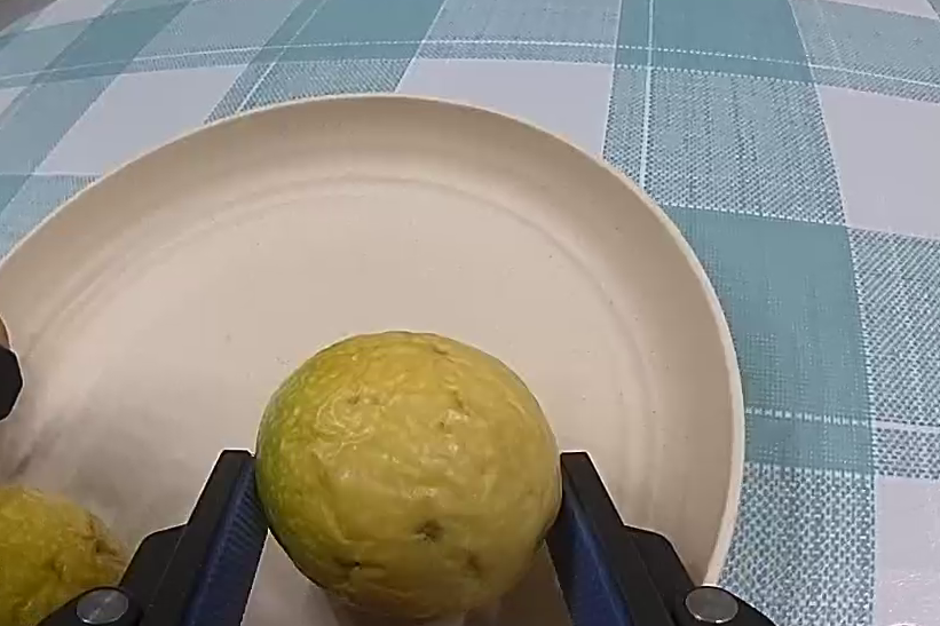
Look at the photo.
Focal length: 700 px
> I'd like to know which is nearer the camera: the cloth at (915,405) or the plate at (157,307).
The cloth.
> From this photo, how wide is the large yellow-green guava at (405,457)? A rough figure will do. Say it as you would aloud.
Five centimetres.
